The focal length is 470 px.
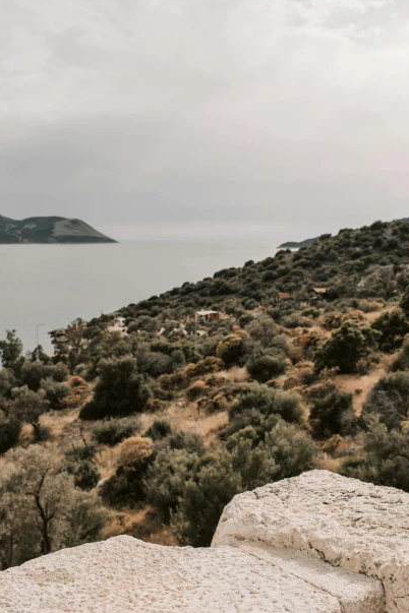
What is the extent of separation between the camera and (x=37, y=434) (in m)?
21.3

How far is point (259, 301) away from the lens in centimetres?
4725

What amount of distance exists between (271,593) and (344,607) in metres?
0.32

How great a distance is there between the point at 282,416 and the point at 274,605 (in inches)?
542

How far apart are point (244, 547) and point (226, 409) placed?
15.5m

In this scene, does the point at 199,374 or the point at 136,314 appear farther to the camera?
the point at 136,314

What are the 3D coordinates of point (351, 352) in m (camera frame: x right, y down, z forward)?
(5.86, 1.83, 19.15)

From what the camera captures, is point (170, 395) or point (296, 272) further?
point (296, 272)

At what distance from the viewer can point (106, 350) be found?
36056mm

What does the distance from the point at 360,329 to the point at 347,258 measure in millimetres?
37653

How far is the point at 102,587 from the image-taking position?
2.32 meters

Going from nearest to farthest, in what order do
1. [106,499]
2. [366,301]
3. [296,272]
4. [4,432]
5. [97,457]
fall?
[106,499]
[97,457]
[4,432]
[366,301]
[296,272]

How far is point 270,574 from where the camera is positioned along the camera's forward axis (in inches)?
96.1

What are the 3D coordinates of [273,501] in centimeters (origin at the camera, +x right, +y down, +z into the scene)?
(43, 124, 305)

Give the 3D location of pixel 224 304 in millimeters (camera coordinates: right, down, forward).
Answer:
(2064, -204, 49798)

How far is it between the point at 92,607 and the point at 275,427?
1034cm

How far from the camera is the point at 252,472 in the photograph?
9.76m

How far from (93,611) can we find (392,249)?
56539 millimetres

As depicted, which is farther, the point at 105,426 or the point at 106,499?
the point at 105,426

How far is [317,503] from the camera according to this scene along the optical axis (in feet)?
9.74

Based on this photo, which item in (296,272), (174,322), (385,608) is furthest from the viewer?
(296,272)

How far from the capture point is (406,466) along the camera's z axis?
29.1 ft

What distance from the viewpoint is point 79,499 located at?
10.4 m
